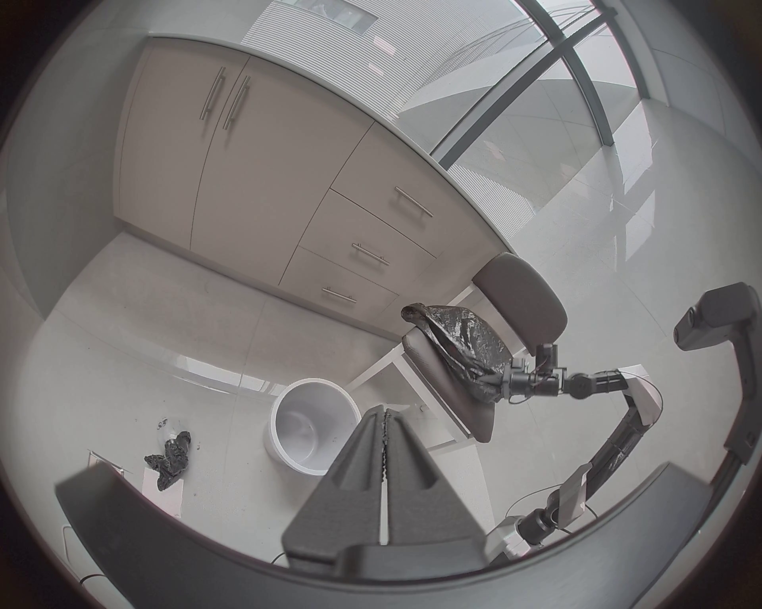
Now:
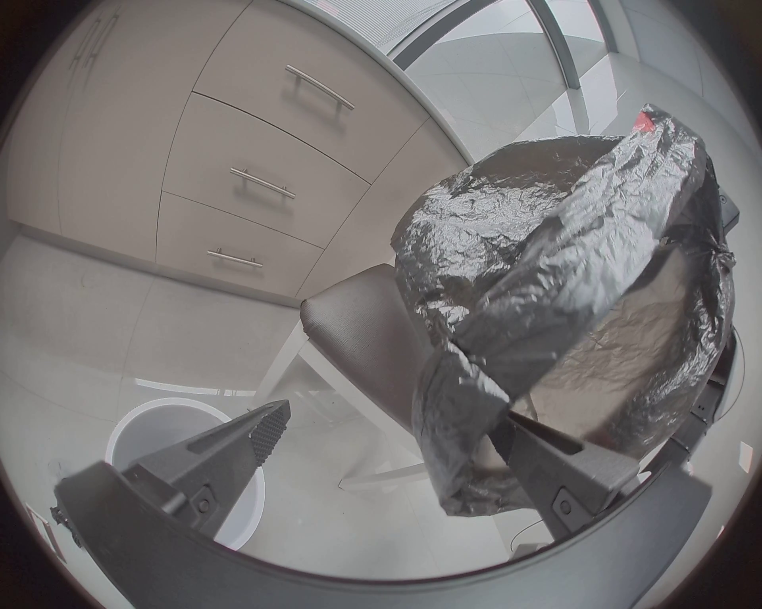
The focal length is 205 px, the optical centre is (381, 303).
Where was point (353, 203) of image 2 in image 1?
[423, 269]
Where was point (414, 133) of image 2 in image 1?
[468, 227]
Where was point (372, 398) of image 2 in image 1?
[432, 388]
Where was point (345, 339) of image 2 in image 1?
[423, 357]
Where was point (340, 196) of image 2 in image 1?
[415, 264]
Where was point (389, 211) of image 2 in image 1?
[446, 274]
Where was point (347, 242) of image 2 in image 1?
[415, 292]
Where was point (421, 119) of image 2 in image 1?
[473, 219]
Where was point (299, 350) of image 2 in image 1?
[392, 361]
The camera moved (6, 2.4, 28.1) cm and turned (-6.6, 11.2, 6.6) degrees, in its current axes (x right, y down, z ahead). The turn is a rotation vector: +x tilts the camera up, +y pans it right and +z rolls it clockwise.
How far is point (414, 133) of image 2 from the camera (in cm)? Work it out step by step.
Match in image 1: (468, 227)
Lens distortion: too large to triangulate
Depth ≈ 38.5 cm
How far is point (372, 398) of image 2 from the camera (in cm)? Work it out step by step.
Match in image 1: (432, 388)
Lens distortion: small
Without the rotation = (432, 388) rotated by (6.6, -11.2, -6.6) degrees = (397, 356)
Disparity in y = 356 − 398 = -42 px
Pixels from centre = 356 − 303 = 53 px
Depth = (focal length × move down − pixels from centre × move ahead) / disparity = (205 × 2.4 − 53 × 28.1) / (-42) = (492 − 1489.3) / (-42) = -997.3 / (-42) = 23.7 cm
